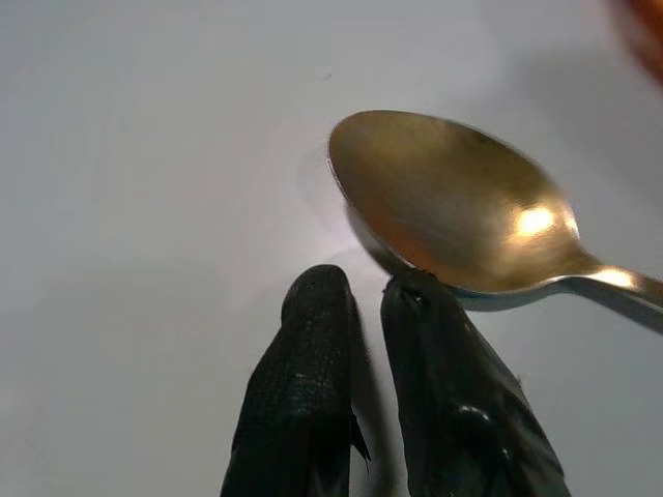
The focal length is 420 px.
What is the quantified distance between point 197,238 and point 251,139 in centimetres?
3.6

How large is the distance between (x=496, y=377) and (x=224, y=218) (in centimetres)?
8.3

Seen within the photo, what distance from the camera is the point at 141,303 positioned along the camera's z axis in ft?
0.374

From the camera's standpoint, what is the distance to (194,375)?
10.3cm

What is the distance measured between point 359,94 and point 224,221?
55 millimetres

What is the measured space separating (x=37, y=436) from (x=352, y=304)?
3.25 inches

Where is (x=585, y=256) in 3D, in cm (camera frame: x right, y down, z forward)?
(5.8, 0.3, 9.9)

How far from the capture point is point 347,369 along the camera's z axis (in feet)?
0.219

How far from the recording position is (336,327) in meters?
0.072

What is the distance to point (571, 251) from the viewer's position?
0.335 feet

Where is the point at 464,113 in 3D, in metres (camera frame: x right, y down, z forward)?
(0.036, -0.038, 0.120)

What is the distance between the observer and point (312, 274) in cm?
9.4

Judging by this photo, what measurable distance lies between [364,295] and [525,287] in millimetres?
39

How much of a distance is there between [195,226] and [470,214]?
7.6 cm

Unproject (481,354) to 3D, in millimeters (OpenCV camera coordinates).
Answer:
(24, 18, 71)

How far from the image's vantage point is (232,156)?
5.07 inches

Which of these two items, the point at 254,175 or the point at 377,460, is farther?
the point at 254,175

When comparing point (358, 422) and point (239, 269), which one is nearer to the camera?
point (358, 422)

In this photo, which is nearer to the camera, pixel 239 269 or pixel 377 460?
pixel 377 460

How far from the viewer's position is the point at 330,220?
0.113 m

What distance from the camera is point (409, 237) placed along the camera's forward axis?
0.109m
